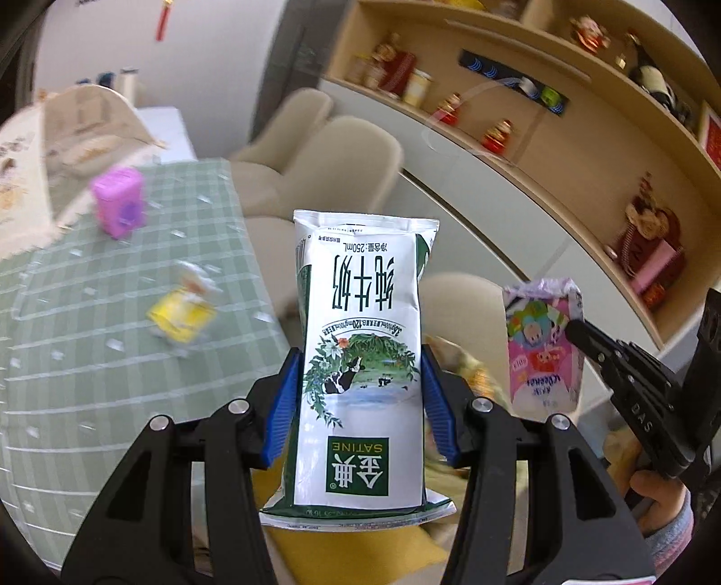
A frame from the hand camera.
> please estimate depth for the spot at pixel [530, 92]
No need to be exact. Answer in a sentence.
In this image, the depth of the spot at pixel [530, 92] is roughly 0.63 meters.
> Let me know whether the spot at pixel [343, 269] is farther from the camera than 0.06 meters. Reply YES or NO.
YES.
> At what distance from the camera does the spot at pixel [236, 189] appear? No need to be exact. Answer in a sentence.
The z-distance from the camera to the spot at pixel [236, 189] is 1.04 meters.
> Distance from camera to the spot at pixel [201, 198]: does it exceed 0.26 meters? Reply YES or NO.
YES.
> What's the depth of the spot at pixel [339, 432] in this frame? No need to be exact. Answer in a sentence.
Measured from the camera, the spot at pixel [339, 432] is 0.10 meters away.
> What distance separates the spot at pixel [343, 166] from the camera? No need to be exact. Answer in a sentence.
Measured from the camera, the spot at pixel [343, 166] is 0.82 meters away.
> For the log: distance between the spot at pixel [530, 92] and the spot at pixel [339, 432]? No need to be exact. Answer in a sentence.
distance from the spot at pixel [530, 92] to the spot at pixel [339, 432] is roughly 1.09 meters
